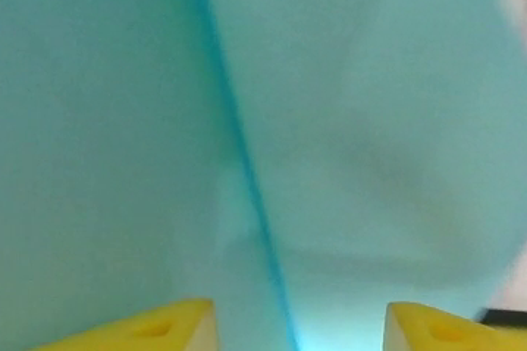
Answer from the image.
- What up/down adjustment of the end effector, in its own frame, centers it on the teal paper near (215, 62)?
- up by 3.8 centimeters
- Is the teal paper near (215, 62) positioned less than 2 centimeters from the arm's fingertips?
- no
